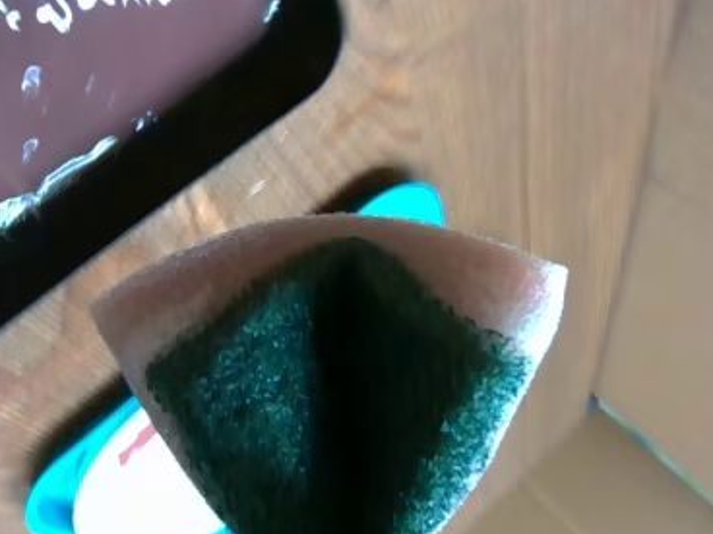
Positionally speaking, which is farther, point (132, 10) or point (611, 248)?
point (611, 248)

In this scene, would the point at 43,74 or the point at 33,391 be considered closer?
the point at 43,74

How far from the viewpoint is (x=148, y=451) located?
377mm

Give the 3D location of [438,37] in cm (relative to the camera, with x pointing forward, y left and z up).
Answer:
(33.3, -4.3, 12.0)

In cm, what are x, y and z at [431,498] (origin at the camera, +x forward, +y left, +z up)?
(6.7, -0.8, -2.5)

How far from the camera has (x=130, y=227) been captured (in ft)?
0.74

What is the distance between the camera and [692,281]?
685mm

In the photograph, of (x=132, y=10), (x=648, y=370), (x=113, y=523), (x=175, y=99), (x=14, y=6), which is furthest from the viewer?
(x=648, y=370)

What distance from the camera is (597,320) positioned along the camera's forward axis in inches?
33.95

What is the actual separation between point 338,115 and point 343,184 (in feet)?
0.15

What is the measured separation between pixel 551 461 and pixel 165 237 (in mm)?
1110

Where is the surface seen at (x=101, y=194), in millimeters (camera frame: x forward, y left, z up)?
(235, 96, 27)

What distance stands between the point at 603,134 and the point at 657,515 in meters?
0.88

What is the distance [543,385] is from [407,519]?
2.860 feet

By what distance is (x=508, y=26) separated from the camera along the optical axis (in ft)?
1.20

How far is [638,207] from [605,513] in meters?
0.71

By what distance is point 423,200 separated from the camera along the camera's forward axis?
1.271ft

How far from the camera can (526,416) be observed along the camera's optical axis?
940 millimetres

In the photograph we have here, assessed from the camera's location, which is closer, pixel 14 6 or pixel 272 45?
pixel 14 6

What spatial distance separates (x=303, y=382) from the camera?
70mm

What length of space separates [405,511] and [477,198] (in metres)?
0.41

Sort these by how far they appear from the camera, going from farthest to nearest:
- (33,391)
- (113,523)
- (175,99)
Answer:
(113,523) > (33,391) > (175,99)

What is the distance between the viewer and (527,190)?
502mm
